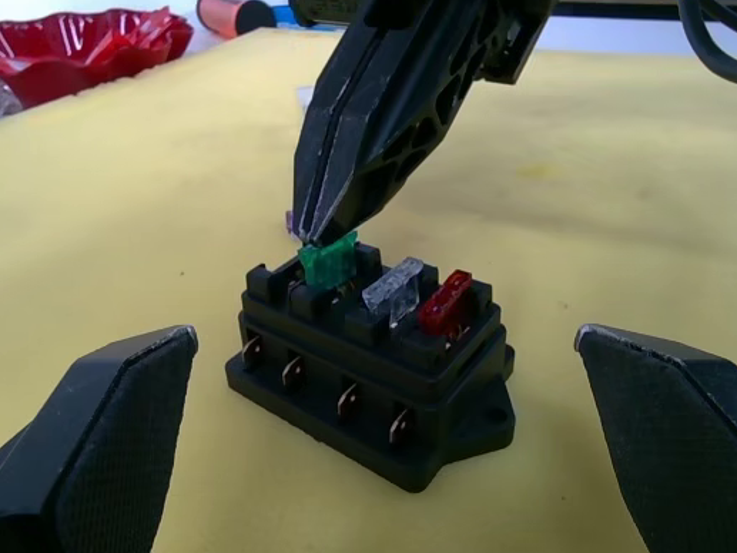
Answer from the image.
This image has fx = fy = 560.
[request] Estimate the distance between the camera and point (312, 130).
A. 78 millimeters
B. 25 millimeters
C. 139 millimeters
D. 44 millimeters
[reply] C. 139 millimeters
[request] distance from camera to point (727, 240)?
A. 215 millimeters
B. 78 millimeters
C. 358 millimeters
D. 129 millimeters
[reply] A. 215 millimeters
[request] Report the depth value at the green fuse at (330, 261).
A. 289 millimeters
B. 141 millimeters
C. 593 millimeters
D. 1217 millimeters
[reply] B. 141 millimeters
[request] I'd like the distance from the camera to the ribbed black fuse box at (371, 362).
A. 129 millimeters
B. 71 millimeters
[reply] A. 129 millimeters
[request] Depth to point (136, 379), please.
A. 160 millimeters
B. 73 millimeters
C. 108 millimeters
[reply] B. 73 millimeters
[request] For this image, determine the depth of point (605, 354).
A. 181 millimeters
B. 98 millimeters
C. 335 millimeters
D. 621 millimeters
[reply] B. 98 millimeters
[request] Point (362, 146): less than 180 millimeters from camera?
A. Yes
B. No
[reply] A. Yes
[request] Estimate depth: point (355, 158).
A. 129 millimeters
B. 778 millimeters
C. 427 millimeters
D. 235 millimeters
[reply] A. 129 millimeters
